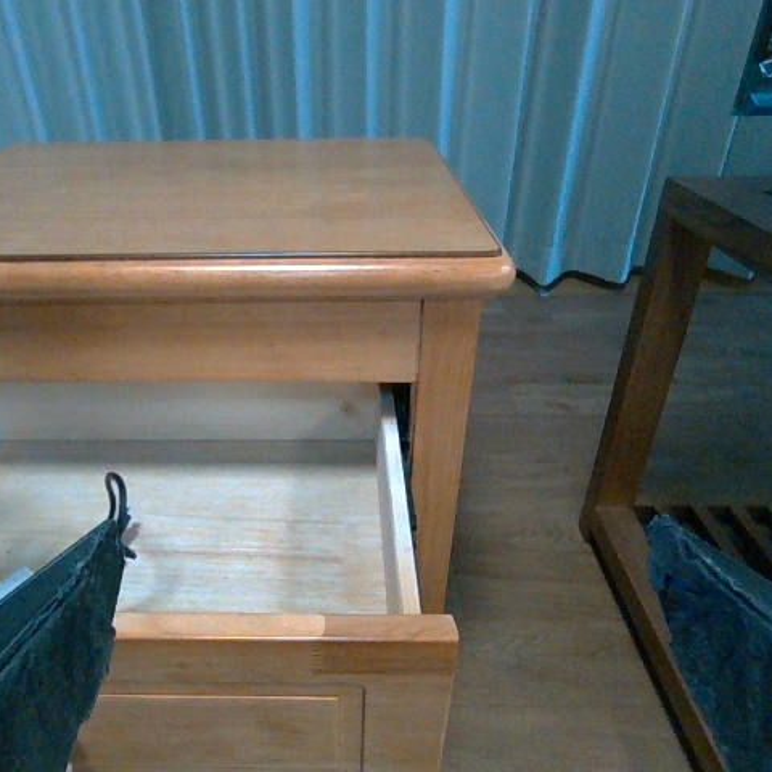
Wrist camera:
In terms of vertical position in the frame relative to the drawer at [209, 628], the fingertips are further up.
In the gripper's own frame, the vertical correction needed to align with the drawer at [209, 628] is 0.143 metres down.
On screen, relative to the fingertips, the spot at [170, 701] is lower.
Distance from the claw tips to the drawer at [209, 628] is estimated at 0.183 metres.
